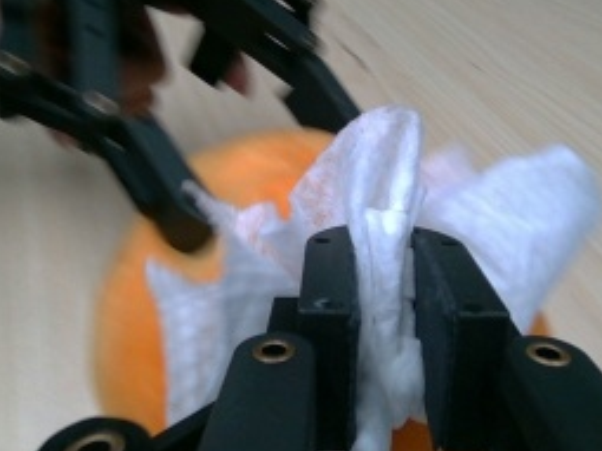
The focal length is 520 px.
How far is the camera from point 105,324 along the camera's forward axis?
0.117 meters

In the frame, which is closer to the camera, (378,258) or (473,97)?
(378,258)

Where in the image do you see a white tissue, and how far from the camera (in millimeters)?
[385,201], 116 millimeters

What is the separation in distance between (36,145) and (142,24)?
0.470 ft

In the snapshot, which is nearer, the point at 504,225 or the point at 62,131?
the point at 504,225

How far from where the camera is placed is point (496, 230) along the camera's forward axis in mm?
115

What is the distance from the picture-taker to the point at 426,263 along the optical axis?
87 millimetres

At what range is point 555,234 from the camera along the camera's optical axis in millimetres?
113

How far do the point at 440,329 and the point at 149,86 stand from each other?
0.181 meters

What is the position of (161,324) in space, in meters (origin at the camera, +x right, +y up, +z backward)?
(-0.028, -0.020, -0.106)

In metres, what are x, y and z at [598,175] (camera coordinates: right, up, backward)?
(0.177, 0.029, -0.294)

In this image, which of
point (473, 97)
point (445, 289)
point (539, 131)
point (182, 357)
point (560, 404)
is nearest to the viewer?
point (560, 404)

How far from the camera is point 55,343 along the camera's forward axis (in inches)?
8.61

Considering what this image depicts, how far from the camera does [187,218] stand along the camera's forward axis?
0.393ft

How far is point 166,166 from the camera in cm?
12.9

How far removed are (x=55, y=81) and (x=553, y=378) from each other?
0.139m

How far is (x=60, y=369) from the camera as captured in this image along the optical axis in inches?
8.27
